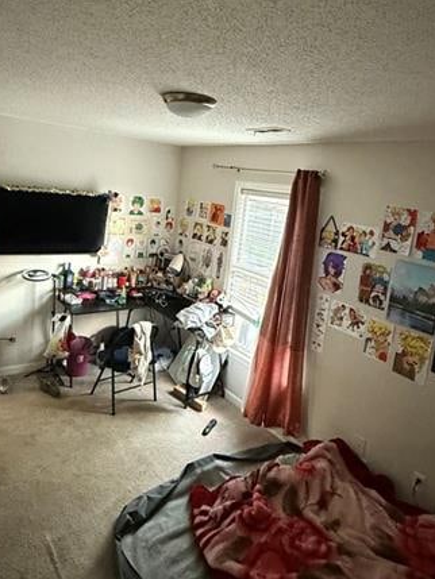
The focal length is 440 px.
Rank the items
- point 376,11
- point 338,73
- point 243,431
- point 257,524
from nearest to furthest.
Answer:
point 376,11 → point 338,73 → point 257,524 → point 243,431

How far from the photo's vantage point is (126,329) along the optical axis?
12.2 feet

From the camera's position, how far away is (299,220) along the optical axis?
3.16m

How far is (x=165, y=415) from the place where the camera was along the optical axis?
3.76 m

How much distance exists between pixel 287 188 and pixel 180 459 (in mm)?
2158

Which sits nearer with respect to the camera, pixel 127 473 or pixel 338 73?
pixel 338 73

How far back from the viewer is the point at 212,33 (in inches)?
44.5

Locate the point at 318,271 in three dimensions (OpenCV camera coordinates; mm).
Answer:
(728, -155, 3217)

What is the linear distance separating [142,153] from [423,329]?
9.95 feet

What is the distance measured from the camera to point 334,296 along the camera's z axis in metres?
3.11

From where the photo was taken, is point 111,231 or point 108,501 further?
point 111,231

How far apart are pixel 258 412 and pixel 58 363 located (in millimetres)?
1869

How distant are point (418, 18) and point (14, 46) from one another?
51.6 inches

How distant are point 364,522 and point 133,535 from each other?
120cm

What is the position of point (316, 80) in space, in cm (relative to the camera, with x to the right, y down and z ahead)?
(36, -76, 149)

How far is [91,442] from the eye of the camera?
3271 mm

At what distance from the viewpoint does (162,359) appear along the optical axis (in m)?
4.30

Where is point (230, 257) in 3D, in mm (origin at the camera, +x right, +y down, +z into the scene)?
(111, -334, 4065)

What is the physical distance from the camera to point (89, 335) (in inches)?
175

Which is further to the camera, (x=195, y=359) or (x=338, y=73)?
(x=195, y=359)

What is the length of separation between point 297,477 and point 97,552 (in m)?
1.13

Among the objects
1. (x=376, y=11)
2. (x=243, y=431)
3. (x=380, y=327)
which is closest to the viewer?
(x=376, y=11)

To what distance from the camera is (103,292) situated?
4251 millimetres
